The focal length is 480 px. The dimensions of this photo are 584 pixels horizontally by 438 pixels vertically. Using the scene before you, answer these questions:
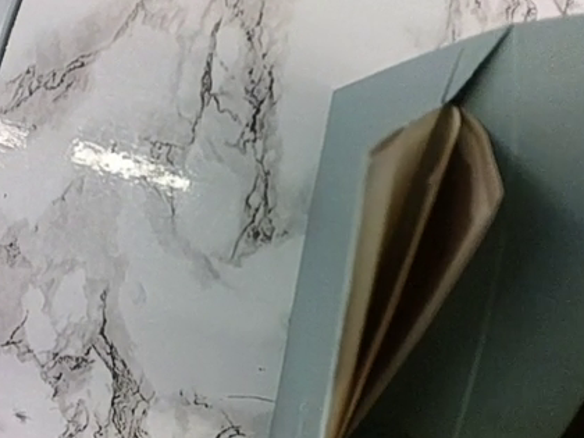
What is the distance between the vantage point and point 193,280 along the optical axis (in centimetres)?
18.0

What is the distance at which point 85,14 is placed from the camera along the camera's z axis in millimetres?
162

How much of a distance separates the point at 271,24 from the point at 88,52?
0.071 metres

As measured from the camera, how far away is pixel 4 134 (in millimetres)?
163

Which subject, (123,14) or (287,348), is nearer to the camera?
(123,14)

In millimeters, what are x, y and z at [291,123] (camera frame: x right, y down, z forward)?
(0, -36, 178)

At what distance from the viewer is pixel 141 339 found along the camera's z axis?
0.180 metres

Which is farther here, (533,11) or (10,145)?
(533,11)

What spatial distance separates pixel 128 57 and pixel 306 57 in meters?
0.067

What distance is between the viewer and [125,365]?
0.181m

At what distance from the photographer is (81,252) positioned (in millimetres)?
173

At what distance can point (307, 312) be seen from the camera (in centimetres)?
17.6

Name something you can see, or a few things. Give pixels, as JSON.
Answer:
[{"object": "envelope", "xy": [551, 212]}, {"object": "folded cream letter", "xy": [412, 239]}]

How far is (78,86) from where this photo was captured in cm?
16.5

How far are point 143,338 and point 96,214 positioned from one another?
0.052m

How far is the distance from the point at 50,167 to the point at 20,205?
0.065 ft

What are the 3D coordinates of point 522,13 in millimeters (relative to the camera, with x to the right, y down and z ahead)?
(103, -94, 186)
